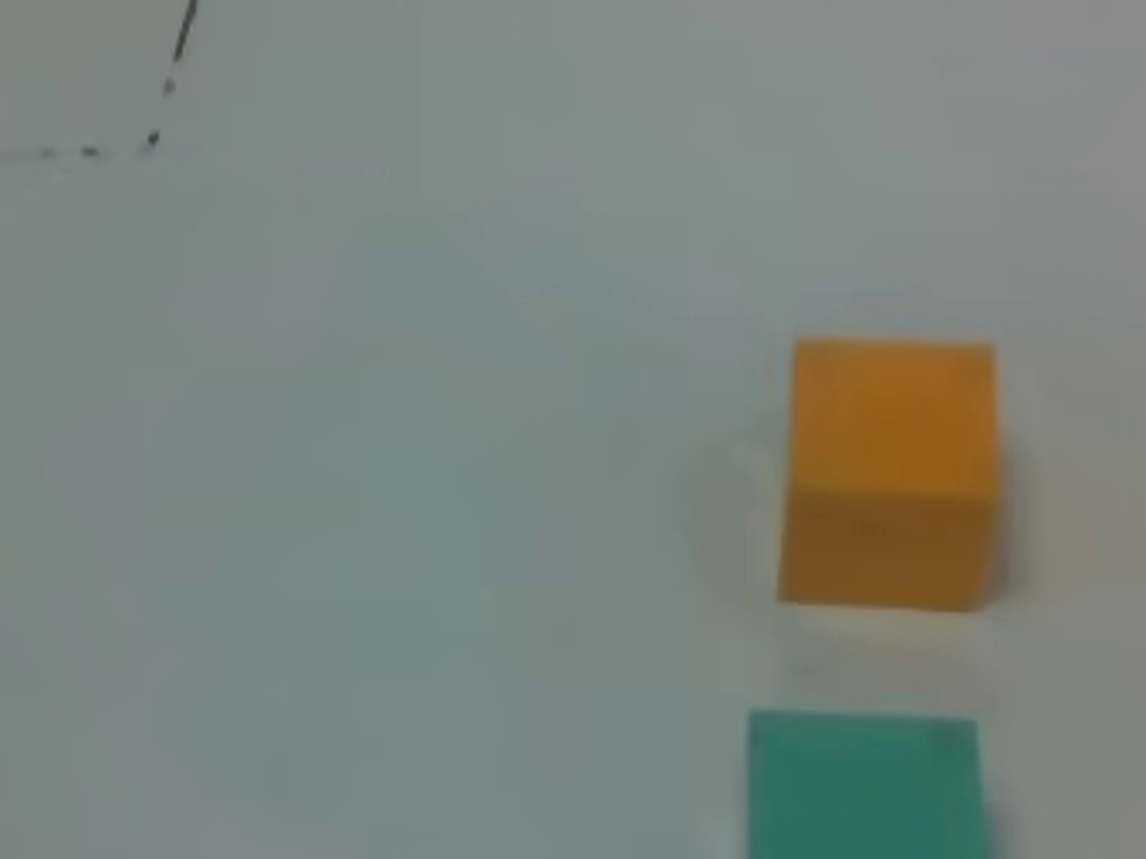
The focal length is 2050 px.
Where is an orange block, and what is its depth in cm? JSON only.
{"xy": [894, 478], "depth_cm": 40.7}
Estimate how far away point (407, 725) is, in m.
0.425
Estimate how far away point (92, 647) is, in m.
0.444
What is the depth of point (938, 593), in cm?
42.7
